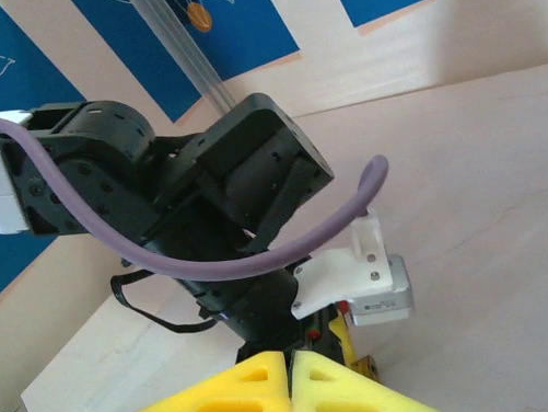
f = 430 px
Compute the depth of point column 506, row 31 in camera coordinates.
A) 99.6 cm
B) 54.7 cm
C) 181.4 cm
B
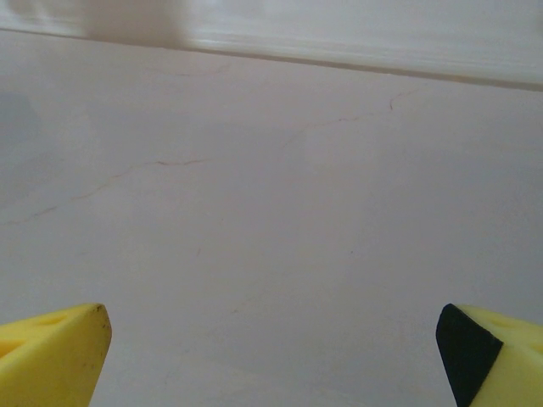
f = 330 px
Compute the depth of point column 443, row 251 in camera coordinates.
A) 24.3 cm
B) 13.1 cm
A
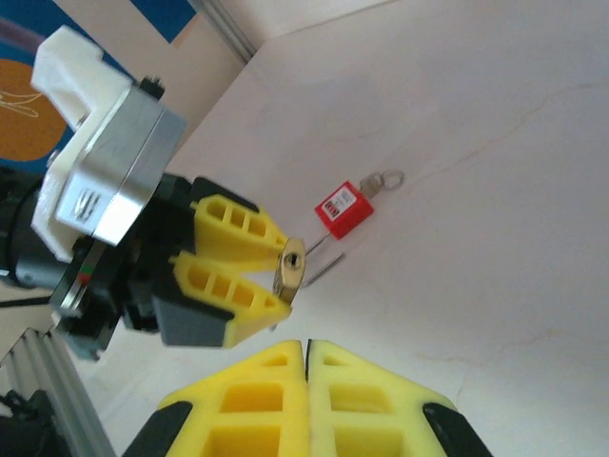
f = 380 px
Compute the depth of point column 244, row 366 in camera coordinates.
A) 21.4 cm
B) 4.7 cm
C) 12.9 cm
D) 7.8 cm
D
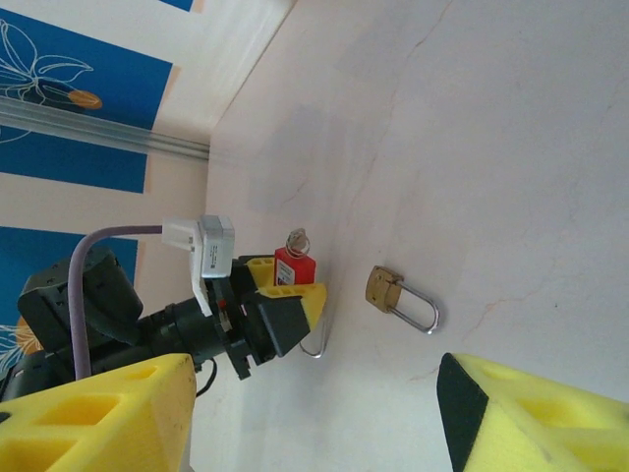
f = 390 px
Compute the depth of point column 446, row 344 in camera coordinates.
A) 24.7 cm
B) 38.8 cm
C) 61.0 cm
A
